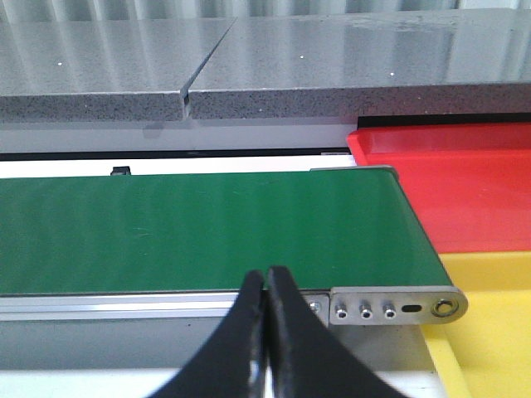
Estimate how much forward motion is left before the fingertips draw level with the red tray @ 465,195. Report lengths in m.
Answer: 0.329 m.
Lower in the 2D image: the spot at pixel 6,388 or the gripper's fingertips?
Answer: The spot at pixel 6,388.
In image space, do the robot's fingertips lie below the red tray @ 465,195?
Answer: Yes.
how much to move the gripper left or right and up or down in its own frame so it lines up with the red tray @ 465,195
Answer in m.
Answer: Right by 0.219 m / down by 0.095 m.
